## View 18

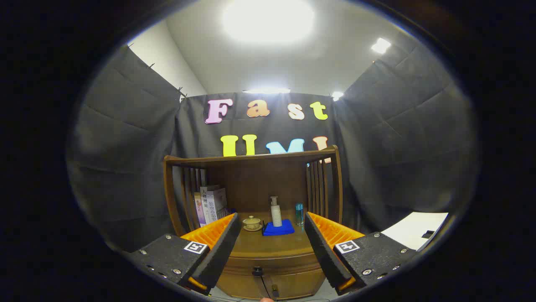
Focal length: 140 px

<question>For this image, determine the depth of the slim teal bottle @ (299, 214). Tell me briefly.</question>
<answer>Somewhere near 586 millimeters.</answer>
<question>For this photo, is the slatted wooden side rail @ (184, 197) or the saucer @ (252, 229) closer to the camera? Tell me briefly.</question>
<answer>Should be the slatted wooden side rail.</answer>
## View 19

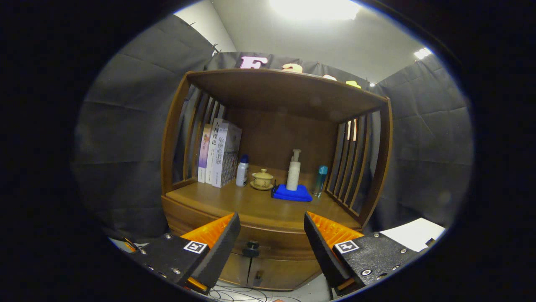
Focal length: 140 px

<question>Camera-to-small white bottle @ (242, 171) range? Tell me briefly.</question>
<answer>487 millimeters, roughly.</answer>
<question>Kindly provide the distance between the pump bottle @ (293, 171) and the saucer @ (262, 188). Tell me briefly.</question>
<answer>They're about 142 millimeters apart.</answer>
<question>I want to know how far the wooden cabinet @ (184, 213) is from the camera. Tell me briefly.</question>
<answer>Depth: 265 millimeters.</answer>
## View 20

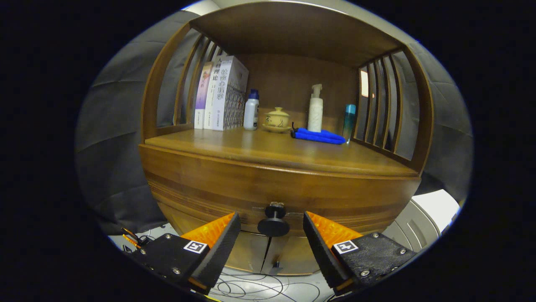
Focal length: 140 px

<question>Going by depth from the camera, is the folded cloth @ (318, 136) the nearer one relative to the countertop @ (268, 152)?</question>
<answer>Nope</answer>
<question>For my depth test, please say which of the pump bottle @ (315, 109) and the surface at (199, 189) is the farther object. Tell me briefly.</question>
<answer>the pump bottle @ (315, 109)</answer>
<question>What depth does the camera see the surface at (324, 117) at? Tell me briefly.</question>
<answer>I'd estimate 465 millimeters.</answer>
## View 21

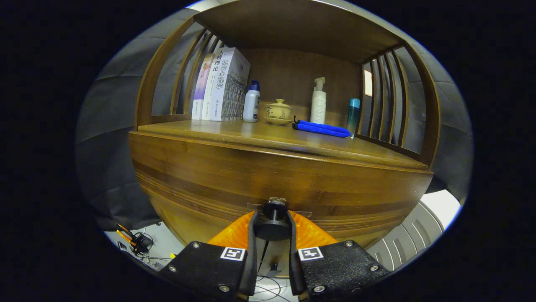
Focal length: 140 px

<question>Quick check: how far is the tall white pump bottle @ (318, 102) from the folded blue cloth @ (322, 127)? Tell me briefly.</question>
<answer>Around 112 millimeters, point to point.</answer>
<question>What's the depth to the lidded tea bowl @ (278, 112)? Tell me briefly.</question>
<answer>Looks like 342 millimeters.</answer>
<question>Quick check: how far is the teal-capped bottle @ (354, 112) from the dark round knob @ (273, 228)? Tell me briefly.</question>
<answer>Best guess: 413 millimeters.</answer>
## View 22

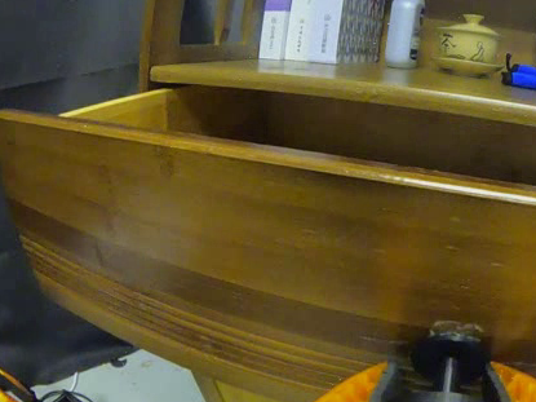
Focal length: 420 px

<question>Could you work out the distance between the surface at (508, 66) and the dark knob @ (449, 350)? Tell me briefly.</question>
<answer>roughly 485 millimeters</answer>
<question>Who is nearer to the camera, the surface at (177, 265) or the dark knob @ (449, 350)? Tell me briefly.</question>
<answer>Should be the dark knob @ (449, 350).</answer>
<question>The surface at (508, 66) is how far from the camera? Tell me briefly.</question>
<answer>About 454 millimeters.</answer>
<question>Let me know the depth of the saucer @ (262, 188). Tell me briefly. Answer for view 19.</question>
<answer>493 millimeters from the camera.</answer>
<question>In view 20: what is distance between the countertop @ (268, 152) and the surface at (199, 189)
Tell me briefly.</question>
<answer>Approximately 120 millimeters.</answer>
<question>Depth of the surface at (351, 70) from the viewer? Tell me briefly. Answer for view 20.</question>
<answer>375 millimeters, roughly.</answer>
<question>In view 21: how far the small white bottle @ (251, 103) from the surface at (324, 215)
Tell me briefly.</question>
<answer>Straight line: 335 millimeters.</answer>
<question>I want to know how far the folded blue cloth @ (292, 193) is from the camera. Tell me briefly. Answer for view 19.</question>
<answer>The camera is 452 millimeters from the folded blue cloth @ (292, 193).</answer>
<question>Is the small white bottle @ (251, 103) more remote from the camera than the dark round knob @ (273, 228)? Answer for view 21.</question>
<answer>Yep</answer>
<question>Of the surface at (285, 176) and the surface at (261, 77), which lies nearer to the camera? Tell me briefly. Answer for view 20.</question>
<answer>The surface at (285, 176).</answer>
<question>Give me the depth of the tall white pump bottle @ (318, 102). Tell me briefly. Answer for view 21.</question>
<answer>Depth: 356 millimeters.</answer>
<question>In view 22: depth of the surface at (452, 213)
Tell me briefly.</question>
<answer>Its depth is about 114 millimeters.</answer>
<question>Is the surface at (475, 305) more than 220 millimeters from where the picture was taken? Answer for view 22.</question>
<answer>Nope</answer>
